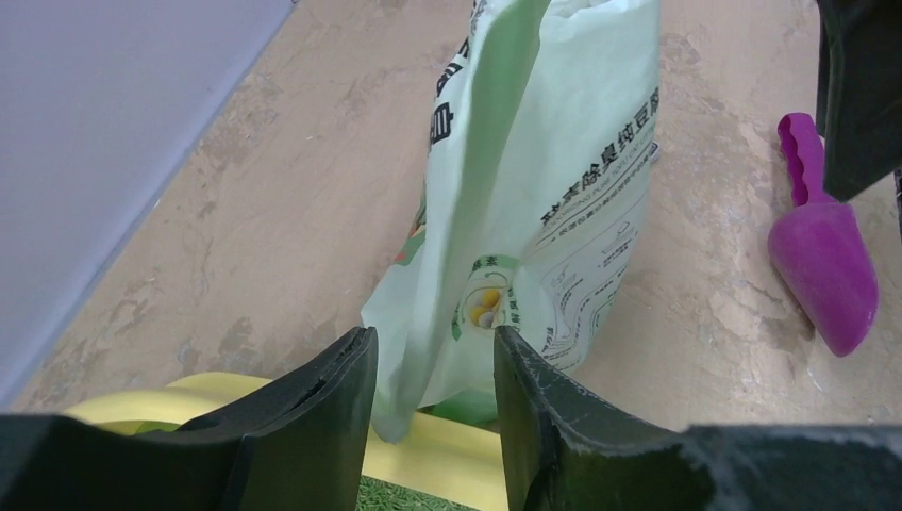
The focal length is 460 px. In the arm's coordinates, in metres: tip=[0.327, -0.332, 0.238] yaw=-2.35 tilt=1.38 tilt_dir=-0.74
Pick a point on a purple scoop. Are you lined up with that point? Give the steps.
Purple scoop: at (816, 242)
Spot straight below the gripper: (440, 348)
Gap right in the image ≈ 0.230 m
Gap up in the image ≈ 0.117 m
Image right, in the arm's axes = (cos(yaw), sin(yaw)) = (cos(-2.35), sin(-2.35)) = (-0.703, -0.711)
Image up, in the arm's axes = (-sin(yaw), cos(yaw)) = (0.711, -0.703)
Move = gap right × image right + gap up × image up = 0.230 × (-0.703, -0.711) + 0.117 × (0.711, -0.703) = (-0.079, -0.246) m
New position = tip + move = (0.327, -0.332) + (-0.079, -0.246) = (0.248, -0.578) m
Length of the move = √((-0.079)² + (-0.246)²) = 0.258 m
Lined up (within 0.02 m)? 0.258 ≥ 0.02, so no
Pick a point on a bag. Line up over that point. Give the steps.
Bag: at (518, 249)
Spot straight below the gripper: (440, 348)
Gap right in the image ≈ 0.029 m
Gap up in the image ≈ 0.055 m
Image right, in the arm's axes = (cos(yaw), sin(yaw)) = (cos(-2.35), sin(-2.35)) = (-0.703, -0.711)
Image up, in the arm's axes = (-sin(yaw), cos(yaw)) = (0.711, -0.703)
Move = gap right × image right + gap up × image up = 0.029 × (-0.703, -0.711) + 0.055 × (0.711, -0.703) = (0.019, -0.059) m
New position = tip + move = (0.327, -0.332) + (0.019, -0.059) = (0.346, -0.391) m
Length of the move = √(0.019² + (-0.059)²) = 0.062 m
Lined up already (within 0.02 m)? 0.062 ≥ 0.02, so no
